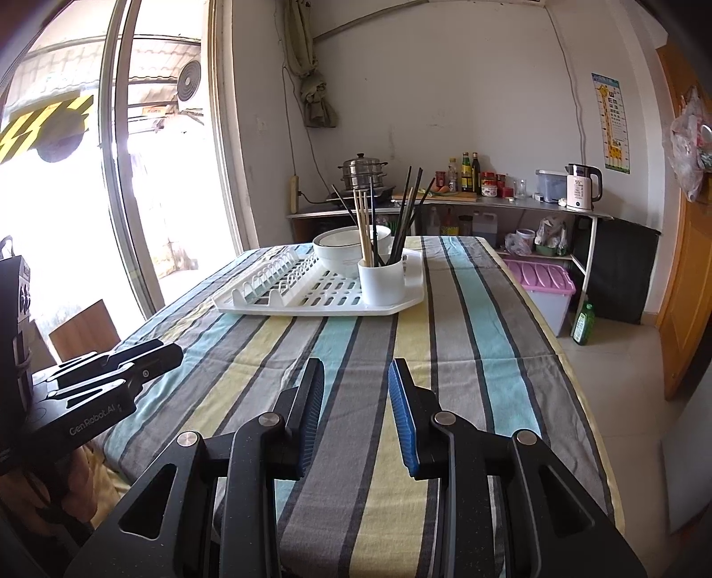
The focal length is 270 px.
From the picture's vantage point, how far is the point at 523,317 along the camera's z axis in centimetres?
34.4

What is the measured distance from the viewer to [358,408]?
25.1 cm

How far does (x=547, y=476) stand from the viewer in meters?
0.05

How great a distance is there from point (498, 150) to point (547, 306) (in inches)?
38.57

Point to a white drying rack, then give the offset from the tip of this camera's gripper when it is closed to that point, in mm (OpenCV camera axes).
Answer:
[285,307], offset (-114, -22, 316)

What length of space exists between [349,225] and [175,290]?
2.25m

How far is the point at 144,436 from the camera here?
212 mm

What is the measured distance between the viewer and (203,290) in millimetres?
605

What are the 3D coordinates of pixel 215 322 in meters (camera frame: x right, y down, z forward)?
(-0.247, 0.042, 0.444)

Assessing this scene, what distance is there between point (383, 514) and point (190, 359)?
1.100ft

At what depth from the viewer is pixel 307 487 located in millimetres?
177

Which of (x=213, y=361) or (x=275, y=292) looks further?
(x=275, y=292)

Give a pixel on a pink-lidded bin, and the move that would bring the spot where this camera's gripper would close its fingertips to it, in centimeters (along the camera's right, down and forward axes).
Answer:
(541, 285), offset (96.7, -10.5, 104.8)

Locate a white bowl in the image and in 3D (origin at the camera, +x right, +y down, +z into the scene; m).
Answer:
(338, 254), at (-0.027, -0.078, 0.479)

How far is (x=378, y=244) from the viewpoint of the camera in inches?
18.97

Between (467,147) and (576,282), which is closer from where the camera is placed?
(576,282)

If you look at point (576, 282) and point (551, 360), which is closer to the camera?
point (551, 360)

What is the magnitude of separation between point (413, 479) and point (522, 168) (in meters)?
1.79

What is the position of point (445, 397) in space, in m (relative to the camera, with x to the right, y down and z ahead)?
(0.091, 0.098, 0.249)

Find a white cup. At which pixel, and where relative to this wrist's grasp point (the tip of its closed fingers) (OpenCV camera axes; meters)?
(382, 281), offset (0.039, -0.060, 0.259)

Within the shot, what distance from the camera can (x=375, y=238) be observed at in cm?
43.3
